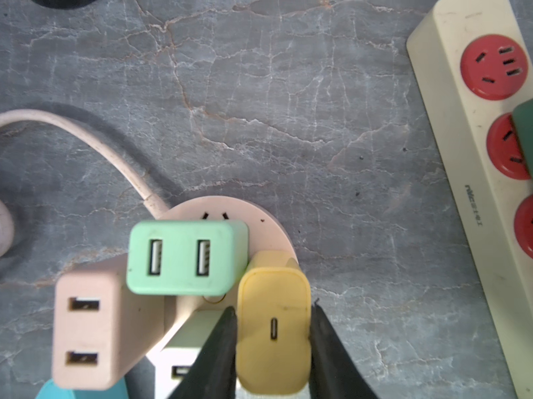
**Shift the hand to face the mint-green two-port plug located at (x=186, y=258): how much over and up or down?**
left 3.3 cm, up 2.9 cm

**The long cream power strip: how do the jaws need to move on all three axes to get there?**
right 12.4 cm, up 3.8 cm, forward 6.6 cm

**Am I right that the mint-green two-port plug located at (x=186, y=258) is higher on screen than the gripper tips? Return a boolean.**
true

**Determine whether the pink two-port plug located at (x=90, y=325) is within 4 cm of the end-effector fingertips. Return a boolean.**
false

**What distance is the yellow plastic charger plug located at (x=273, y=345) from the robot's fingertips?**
about 1.6 cm

